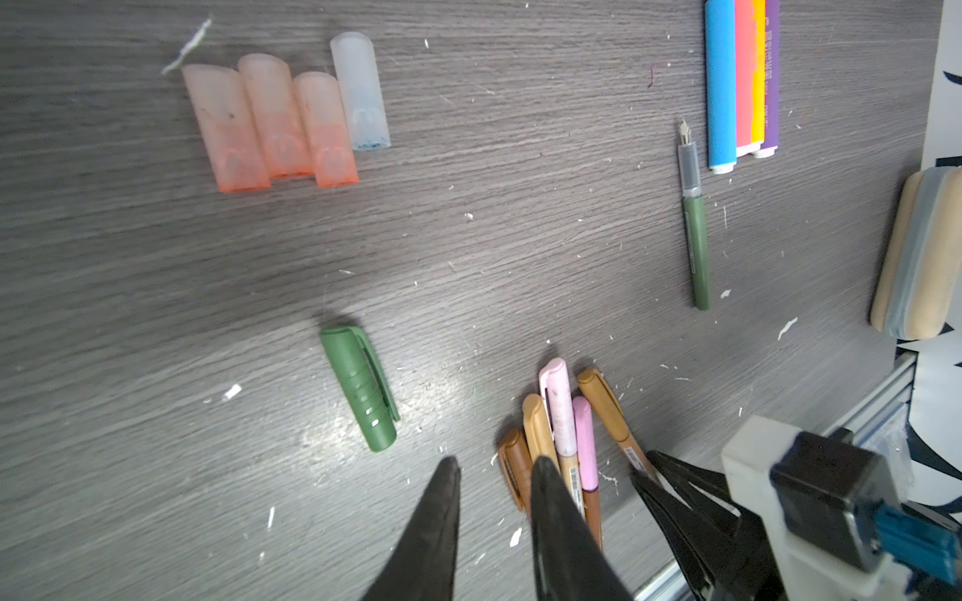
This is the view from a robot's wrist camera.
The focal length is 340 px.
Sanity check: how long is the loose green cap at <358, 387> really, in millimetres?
About 58 mm

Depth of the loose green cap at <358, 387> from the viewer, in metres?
About 0.143 m

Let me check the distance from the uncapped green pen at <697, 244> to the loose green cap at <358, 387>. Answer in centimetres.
About 22.8 cm

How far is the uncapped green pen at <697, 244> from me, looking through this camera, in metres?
About 0.233 m

